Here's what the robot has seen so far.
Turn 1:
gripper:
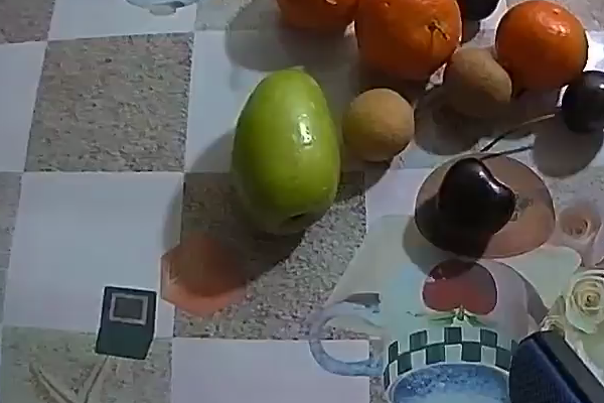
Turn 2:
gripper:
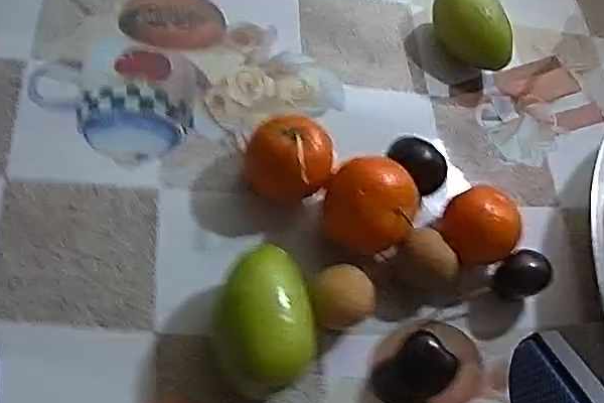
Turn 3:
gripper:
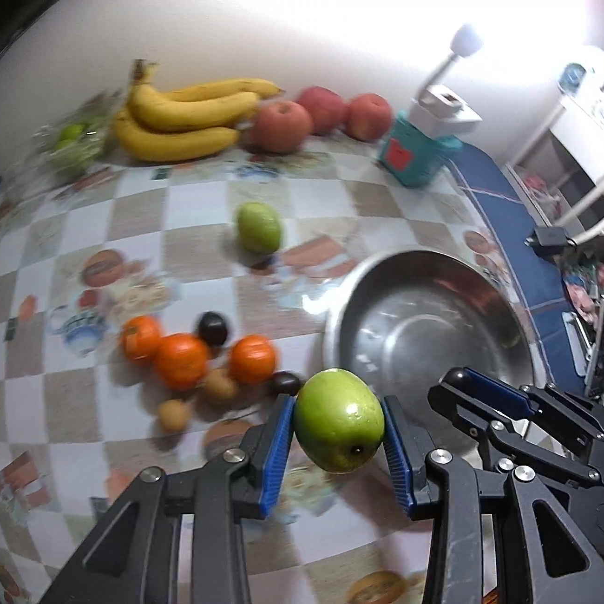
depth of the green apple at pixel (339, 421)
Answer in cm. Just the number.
9.7
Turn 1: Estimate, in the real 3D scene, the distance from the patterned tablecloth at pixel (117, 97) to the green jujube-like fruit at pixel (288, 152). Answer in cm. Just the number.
8.8
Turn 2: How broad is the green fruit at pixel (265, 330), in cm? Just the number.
3.8
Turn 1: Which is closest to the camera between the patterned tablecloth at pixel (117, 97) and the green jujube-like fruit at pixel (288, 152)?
green jujube-like fruit
